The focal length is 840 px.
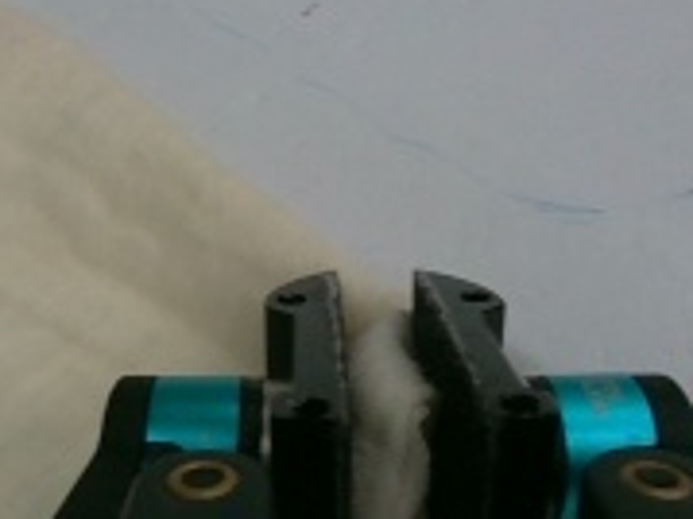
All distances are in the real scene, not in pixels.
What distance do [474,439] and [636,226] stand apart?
63mm

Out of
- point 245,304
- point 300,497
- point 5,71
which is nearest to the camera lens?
point 300,497

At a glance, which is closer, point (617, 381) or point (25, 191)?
point (617, 381)

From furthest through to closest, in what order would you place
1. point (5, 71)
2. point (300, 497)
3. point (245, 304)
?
point (5, 71), point (245, 304), point (300, 497)

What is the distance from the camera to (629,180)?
131 mm

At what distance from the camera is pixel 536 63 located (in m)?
0.144

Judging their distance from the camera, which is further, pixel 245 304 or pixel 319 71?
pixel 319 71

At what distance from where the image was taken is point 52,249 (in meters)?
0.111

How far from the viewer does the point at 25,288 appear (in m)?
0.106

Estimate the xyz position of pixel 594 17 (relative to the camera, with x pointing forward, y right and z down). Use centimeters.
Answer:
(14.9, 4.2, -4.1)

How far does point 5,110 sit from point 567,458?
9.7cm

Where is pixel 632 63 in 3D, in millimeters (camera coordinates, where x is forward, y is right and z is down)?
(144, 47, -32)

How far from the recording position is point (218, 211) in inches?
4.30

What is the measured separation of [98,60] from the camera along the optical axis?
0.465 feet

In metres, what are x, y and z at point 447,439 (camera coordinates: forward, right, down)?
(0.083, 0.010, 0.018)

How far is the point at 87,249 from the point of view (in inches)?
4.35

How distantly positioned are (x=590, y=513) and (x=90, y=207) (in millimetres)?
77

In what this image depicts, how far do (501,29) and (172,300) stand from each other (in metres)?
0.078

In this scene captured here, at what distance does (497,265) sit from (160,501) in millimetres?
73

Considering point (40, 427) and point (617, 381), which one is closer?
point (617, 381)

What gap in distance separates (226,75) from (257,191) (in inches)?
1.31

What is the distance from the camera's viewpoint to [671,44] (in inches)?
5.75

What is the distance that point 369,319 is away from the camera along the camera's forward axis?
0.102m
